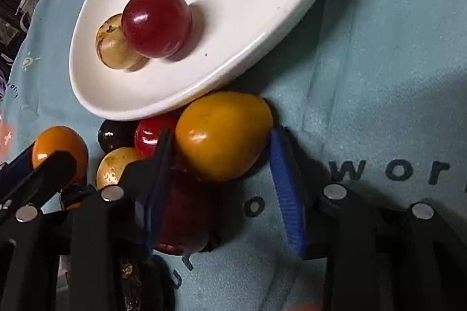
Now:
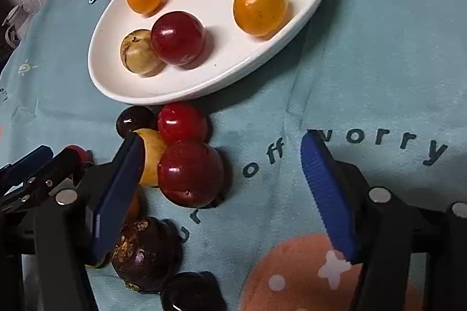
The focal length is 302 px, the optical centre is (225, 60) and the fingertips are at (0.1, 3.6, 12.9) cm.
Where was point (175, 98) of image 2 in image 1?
[155, 107]
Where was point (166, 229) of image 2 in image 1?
[155, 272]
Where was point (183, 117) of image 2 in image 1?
[162, 133]
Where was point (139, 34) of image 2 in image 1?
[115, 22]
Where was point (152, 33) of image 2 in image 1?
[122, 22]
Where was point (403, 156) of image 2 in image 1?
out of view
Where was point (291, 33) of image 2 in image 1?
[303, 5]
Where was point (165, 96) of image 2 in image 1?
[143, 105]
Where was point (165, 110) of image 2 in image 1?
[141, 125]
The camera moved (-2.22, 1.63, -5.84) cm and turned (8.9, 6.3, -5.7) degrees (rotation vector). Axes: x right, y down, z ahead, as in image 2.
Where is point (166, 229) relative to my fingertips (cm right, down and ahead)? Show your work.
In image 1: (155, 272)
Lens distortion: too large to triangulate
Estimated depth ≈ 14.9 cm
Right of the camera ≈ -3.3 cm
Down from the camera ≈ 9.5 cm
Offset = (right, down, depth) - fingertips = (-3.3, 9.5, 14.9) - (0.1, 3.6, 12.9) = (-3.4, 5.9, 2.0) cm
Is that point where the fingertips would close? no
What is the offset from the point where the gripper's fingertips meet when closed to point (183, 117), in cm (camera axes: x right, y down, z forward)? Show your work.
In image 1: (162, 133)
Lens distortion: small
Without the rotation = (162, 133) rotated by (-8.9, -6.3, 5.7) degrees = (112, 179)
Parallax in x = 112 - 183 = -71 px
Pixels from centre = 112 - 225 = -113 px
Depth = (focal length × move right - pixels from centre × move ahead) / parallax = (302 × (-2.22) - (-113) × (-5.84)) / (-71) = (-670.44 - 659.92) / (-71) = -1330.36 / (-71) = 18.7 cm
Right of the camera = (x - centre x) × depth / focal length = (183 - 225) × 18.7 / 302 = -2.6 cm
Down from the camera = (y - centre y) × depth / focal length = (117 - 60) × 18.7 / 302 = 3.5 cm
Offset = (right, down, depth) - fingertips = (-2.6, 3.5, 18.7) - (0.1, 3.6, 12.9) = (-2.7, -0.1, 5.8) cm
Is that point where the fingertips would close? no
